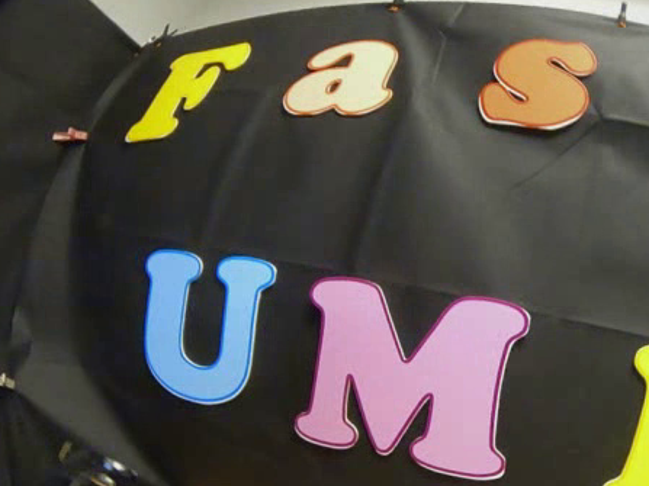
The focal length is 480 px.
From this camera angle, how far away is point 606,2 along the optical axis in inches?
32.93

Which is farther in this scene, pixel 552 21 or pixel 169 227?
pixel 169 227

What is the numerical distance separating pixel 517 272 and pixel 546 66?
483 millimetres

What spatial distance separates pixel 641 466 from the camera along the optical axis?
478mm

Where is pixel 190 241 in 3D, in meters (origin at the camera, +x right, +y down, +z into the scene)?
(-0.294, -0.019, 0.992)

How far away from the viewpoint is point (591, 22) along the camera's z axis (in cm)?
80.4

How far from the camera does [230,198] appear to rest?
3.223ft

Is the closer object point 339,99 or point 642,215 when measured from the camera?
point 642,215

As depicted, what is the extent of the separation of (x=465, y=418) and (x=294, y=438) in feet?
1.077

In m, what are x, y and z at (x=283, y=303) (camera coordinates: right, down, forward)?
(-0.074, 0.117, 0.837)

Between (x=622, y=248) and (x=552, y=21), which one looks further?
(x=552, y=21)

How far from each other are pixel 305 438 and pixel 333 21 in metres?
1.082

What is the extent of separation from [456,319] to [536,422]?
0.217 m

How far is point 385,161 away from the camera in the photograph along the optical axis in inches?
33.13

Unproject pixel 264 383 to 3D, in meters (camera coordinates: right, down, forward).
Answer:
(-0.121, 0.276, 0.827)

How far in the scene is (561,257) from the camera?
0.639m

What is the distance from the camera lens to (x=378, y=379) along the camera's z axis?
0.711 meters

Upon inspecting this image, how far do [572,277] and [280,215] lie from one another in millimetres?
544

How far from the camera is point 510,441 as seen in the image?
588mm

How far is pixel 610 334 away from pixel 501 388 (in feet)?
0.621

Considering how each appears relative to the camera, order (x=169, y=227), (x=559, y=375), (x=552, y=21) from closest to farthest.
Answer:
1. (x=559, y=375)
2. (x=552, y=21)
3. (x=169, y=227)

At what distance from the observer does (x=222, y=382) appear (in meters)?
0.872

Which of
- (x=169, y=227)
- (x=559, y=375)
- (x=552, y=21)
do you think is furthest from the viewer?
(x=169, y=227)
